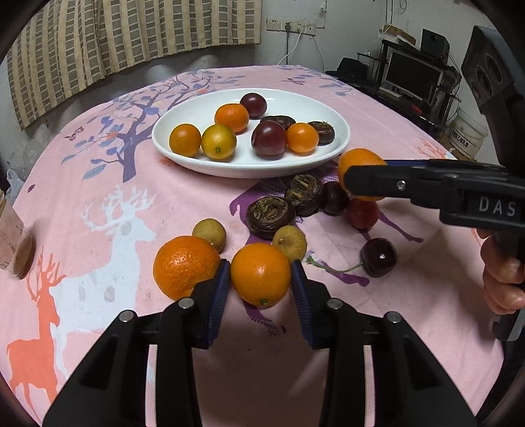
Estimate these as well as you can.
1. To tow the stemmed cherry @ 377,253 toward the nearer side edge of the picture, do you pull it right?
yes
2. If a flashlight at the bigger orange @ 183,265 were aimed straight at the dark plum, which way across the photo would its beam point, left or right?
right
3. Bucketing x into two bins where bin 0 is the left half, which does the bigger orange @ 183,265 fall in, column 1 or column 0?
column 0
4. Flicking between left and right images of a stereo camera here, which would appear to jump more: the bigger orange @ 183,265 or the dark plum?
the bigger orange
5. In pixel coordinates where y counts downward from the top row, which of the dark plum or the bigger orange @ 183,265 has the smaller y value?
the dark plum
6. Would the red fruit @ 363,213 be in the half of this photo touching the neighbouring image if the neighbour went on the left?
no
